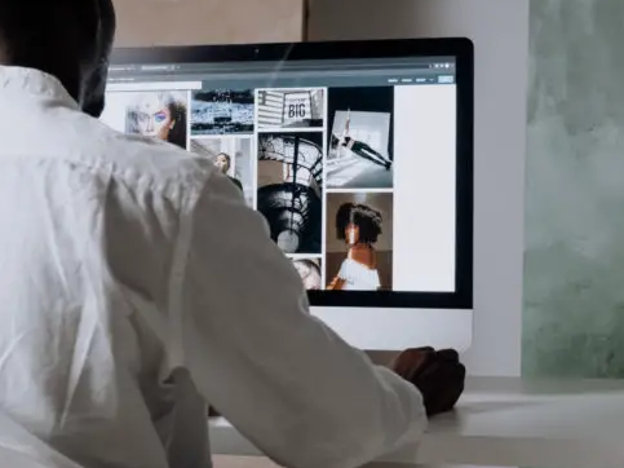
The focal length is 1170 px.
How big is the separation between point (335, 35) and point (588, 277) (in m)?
0.64

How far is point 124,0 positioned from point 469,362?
89 cm

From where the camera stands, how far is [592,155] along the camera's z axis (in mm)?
2003

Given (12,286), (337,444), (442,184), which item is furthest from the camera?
(442,184)

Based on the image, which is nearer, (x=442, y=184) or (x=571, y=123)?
(x=442, y=184)

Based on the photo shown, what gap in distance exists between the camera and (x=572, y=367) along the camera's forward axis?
2024 mm

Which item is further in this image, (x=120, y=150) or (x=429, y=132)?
(x=429, y=132)

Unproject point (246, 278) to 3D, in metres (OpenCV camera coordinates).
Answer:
(-0.05, 0.03, 0.91)

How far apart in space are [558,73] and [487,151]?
19 cm

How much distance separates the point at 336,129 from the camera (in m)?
1.61

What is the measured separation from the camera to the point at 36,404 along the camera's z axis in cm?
84

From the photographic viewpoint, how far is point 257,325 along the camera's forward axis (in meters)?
0.92

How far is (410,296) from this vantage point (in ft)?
5.13

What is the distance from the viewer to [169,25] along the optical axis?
6.76ft

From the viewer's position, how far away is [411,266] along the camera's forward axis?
1565 millimetres

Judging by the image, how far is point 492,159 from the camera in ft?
6.82

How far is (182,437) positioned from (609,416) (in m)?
0.51

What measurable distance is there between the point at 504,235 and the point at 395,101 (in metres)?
0.57

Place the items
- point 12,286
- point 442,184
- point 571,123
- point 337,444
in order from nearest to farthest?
point 12,286, point 337,444, point 442,184, point 571,123

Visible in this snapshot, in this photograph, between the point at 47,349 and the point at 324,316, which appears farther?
the point at 324,316

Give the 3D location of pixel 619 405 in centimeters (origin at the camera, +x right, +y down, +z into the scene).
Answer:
(37, 21, 139)

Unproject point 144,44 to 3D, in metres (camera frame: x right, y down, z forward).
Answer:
(-0.29, -0.33, 2.06)

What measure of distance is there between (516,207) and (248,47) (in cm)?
66
